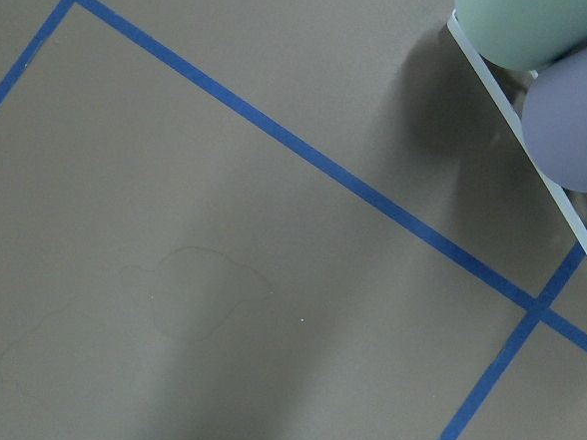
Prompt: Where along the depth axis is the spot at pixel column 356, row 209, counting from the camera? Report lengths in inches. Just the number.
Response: 12.4

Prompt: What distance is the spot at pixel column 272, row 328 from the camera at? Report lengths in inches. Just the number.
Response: 12.4

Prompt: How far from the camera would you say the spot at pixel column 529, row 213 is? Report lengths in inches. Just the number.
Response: 12.0

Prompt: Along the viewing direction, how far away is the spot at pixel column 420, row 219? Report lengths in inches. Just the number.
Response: 12.3

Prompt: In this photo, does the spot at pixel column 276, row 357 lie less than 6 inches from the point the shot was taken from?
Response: no

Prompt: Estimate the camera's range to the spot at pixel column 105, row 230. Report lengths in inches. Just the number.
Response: 12.9

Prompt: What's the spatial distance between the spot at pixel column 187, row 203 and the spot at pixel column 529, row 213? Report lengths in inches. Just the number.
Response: 9.2

